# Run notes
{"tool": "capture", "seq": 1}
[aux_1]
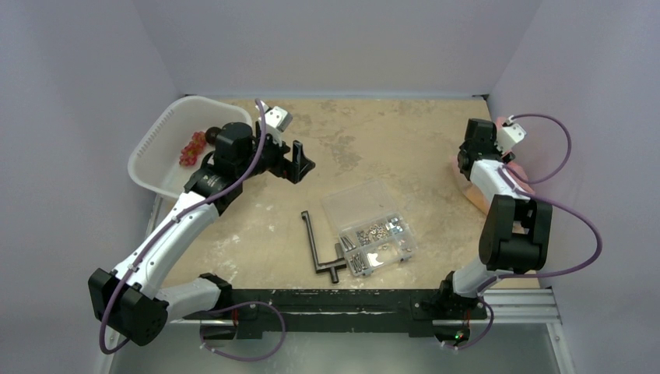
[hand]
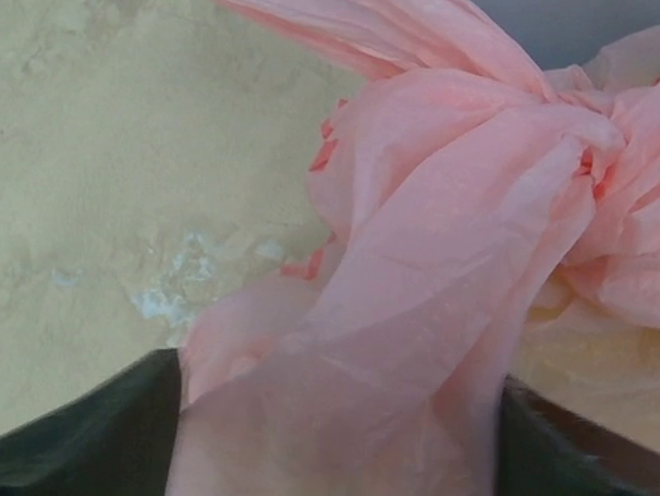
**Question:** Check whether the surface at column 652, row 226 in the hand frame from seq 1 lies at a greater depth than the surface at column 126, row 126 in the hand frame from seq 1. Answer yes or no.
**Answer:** No

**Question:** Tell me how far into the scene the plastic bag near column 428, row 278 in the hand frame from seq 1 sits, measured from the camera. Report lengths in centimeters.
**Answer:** Somewhere near 11.7 cm.

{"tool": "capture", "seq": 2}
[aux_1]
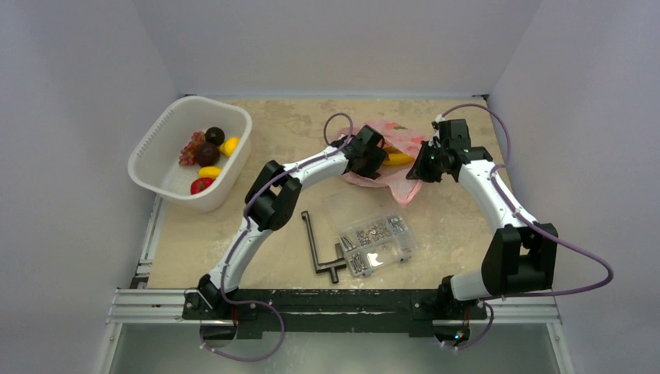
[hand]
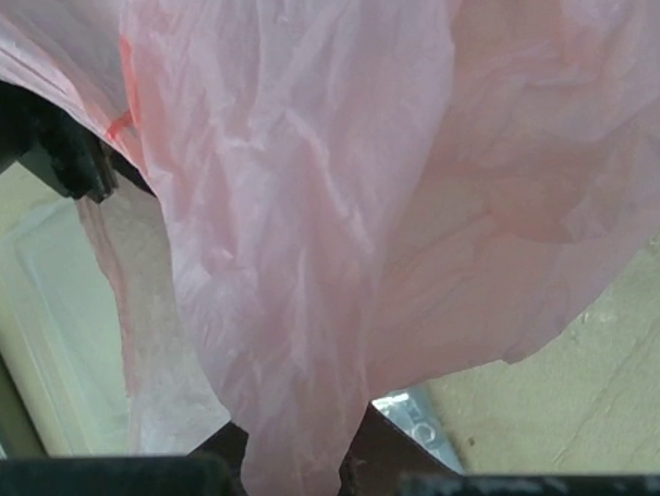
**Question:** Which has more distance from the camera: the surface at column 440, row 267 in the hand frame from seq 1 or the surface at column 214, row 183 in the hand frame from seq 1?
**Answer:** That would be the surface at column 214, row 183 in the hand frame from seq 1.

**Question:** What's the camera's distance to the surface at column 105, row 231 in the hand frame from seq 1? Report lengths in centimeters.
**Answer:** The surface at column 105, row 231 in the hand frame from seq 1 sits about 28.4 cm away.

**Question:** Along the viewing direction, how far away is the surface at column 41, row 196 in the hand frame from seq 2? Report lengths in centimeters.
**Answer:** It's roughly 34.3 cm from the lens.

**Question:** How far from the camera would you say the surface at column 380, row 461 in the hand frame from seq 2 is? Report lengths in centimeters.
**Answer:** Roughly 8.2 cm.

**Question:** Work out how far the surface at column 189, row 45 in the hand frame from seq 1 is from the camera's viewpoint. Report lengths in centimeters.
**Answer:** That's 29.7 cm.

